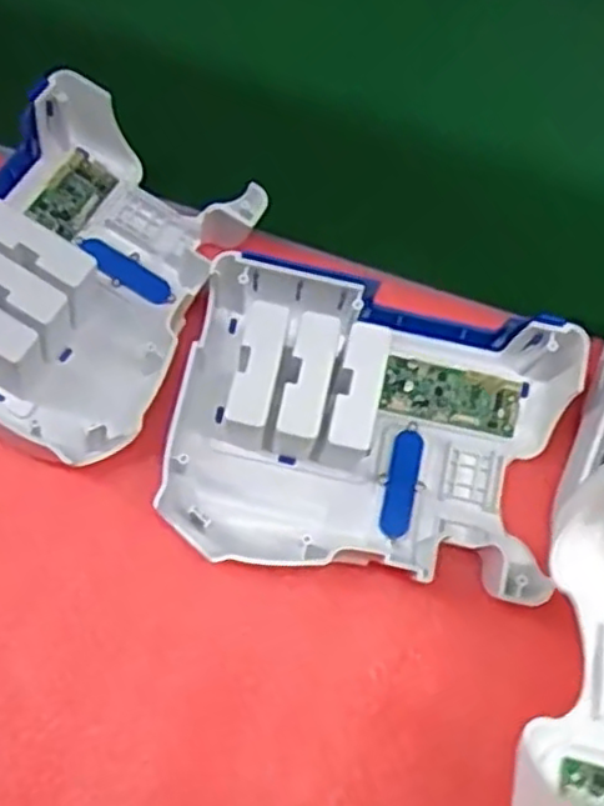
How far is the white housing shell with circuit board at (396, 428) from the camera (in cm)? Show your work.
Opposite edges: (153, 504), (552, 583)
Physical size ≈ 19.5 cm
Size in pixels = √((552 − 153)² + (583 − 504)²) = 407 px
Focal length ≈ 820 px
Depth = focal length × physical size / size in pixels = 820 × 19.5 / 407 = 39.3 cm
